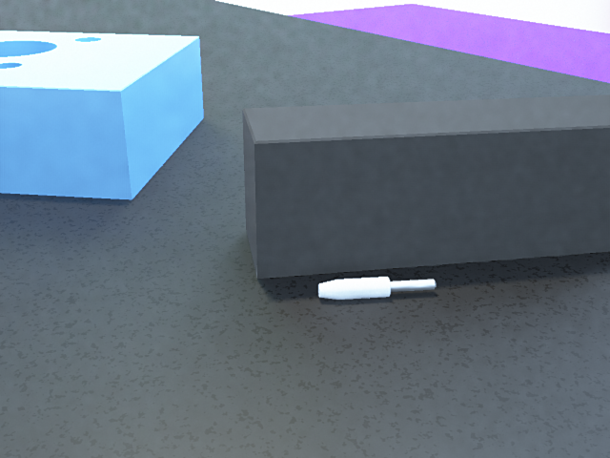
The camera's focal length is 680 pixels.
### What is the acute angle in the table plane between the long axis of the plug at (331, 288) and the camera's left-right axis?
About 7 deg.

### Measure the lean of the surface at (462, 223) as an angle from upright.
About 0 deg.

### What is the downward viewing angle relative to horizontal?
About 25 deg.

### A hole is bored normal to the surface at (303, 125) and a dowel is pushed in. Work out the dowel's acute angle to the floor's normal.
About 0 deg.

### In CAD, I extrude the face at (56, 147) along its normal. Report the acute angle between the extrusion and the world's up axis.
About 90 deg.

